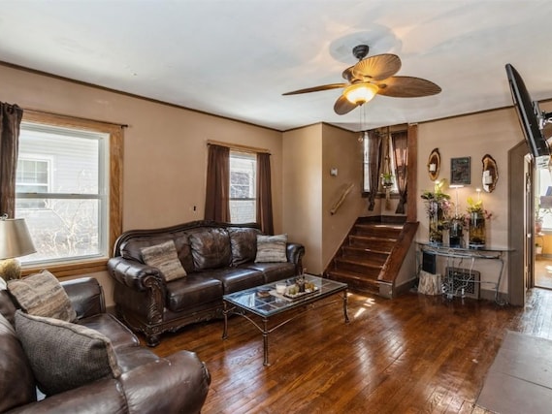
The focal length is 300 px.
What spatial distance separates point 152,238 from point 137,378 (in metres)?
2.74

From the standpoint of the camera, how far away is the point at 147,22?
2.26m

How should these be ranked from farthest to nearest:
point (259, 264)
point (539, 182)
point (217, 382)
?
point (539, 182)
point (259, 264)
point (217, 382)

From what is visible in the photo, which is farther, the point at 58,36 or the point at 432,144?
the point at 432,144

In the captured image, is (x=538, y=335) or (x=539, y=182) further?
(x=539, y=182)

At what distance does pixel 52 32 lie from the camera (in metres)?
2.40

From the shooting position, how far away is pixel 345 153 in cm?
564

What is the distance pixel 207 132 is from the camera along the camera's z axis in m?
4.55

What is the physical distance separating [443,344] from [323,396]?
1501 mm

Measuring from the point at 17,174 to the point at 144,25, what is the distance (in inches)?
82.3

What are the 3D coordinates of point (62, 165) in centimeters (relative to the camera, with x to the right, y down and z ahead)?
(-240, -47, 337)

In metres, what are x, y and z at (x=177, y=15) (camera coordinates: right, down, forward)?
(-0.72, -1.38, 2.16)

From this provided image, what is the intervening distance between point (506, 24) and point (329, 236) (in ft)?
12.0

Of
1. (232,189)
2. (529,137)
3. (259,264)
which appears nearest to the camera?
(529,137)

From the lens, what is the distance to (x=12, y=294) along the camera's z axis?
6.12 feet

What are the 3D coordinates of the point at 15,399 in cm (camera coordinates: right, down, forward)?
(-88, 65, 101)

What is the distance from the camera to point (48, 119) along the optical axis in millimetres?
3154

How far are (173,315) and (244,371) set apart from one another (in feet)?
3.28

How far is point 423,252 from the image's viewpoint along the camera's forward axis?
4747mm

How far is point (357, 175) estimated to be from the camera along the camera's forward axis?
601cm

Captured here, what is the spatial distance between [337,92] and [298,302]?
2517 millimetres

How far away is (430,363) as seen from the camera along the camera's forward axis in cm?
257

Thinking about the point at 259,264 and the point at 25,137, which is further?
the point at 259,264
